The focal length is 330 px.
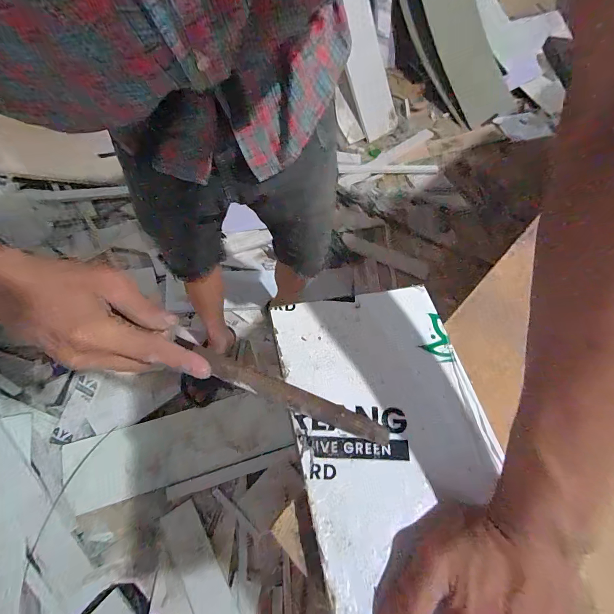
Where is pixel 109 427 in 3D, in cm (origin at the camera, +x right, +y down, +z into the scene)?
(-56.4, 34.4, 94.1)

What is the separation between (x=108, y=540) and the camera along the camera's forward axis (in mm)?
824

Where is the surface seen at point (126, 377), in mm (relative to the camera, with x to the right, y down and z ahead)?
(-547, 216, 1000)

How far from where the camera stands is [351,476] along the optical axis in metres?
0.25

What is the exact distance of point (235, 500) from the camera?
0.89 meters

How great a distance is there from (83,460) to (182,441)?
25.2 cm

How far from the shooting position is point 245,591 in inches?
31.40

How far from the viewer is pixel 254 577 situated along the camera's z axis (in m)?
0.81

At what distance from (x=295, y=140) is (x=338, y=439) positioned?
1.326 feet

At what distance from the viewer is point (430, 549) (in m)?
0.22

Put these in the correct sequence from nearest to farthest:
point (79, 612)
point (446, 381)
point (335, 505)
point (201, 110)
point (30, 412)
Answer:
point (335, 505)
point (446, 381)
point (201, 110)
point (79, 612)
point (30, 412)

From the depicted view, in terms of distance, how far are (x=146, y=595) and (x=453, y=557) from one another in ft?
3.03

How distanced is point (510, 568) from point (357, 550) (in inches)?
3.69

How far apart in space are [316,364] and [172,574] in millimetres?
864

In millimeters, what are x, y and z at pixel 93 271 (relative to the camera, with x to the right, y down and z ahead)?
(-172, -28, 266)

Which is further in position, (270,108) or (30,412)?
(30,412)

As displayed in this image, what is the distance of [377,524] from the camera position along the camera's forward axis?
0.24m

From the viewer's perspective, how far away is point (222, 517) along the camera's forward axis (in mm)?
872

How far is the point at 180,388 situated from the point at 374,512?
2.877ft

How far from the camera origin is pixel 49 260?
0.26 m

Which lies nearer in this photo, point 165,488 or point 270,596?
point 270,596

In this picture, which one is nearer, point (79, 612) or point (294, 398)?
point (294, 398)

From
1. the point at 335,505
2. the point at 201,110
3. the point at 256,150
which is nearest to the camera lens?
the point at 335,505
